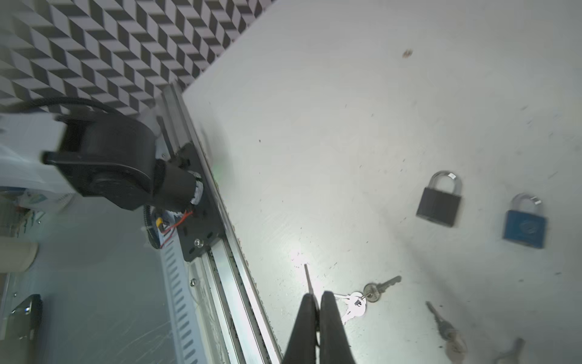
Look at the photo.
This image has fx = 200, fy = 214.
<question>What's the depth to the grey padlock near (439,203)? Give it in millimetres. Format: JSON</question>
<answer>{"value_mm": 195}</answer>
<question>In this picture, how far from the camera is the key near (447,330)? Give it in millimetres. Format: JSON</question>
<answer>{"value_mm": 171}</answer>
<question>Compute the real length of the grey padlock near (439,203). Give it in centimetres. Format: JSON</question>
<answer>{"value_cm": 5.6}</answer>
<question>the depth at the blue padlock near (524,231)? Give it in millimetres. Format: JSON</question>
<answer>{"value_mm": 166}</answer>
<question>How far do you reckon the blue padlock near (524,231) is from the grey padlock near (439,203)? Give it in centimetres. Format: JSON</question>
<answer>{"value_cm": 6.3}</answer>
